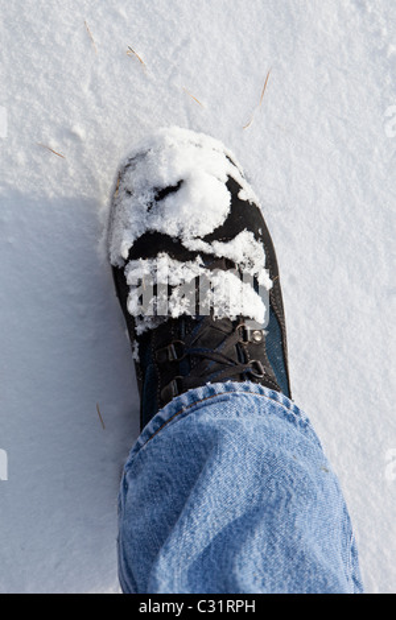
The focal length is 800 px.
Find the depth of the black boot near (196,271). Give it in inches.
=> Approximately 21.7 inches.
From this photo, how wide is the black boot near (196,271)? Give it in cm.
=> Approximately 11.1 centimetres.
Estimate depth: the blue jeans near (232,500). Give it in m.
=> Approximately 0.439 metres.
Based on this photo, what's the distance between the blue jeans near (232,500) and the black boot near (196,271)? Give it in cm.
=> Approximately 17.3 centimetres.
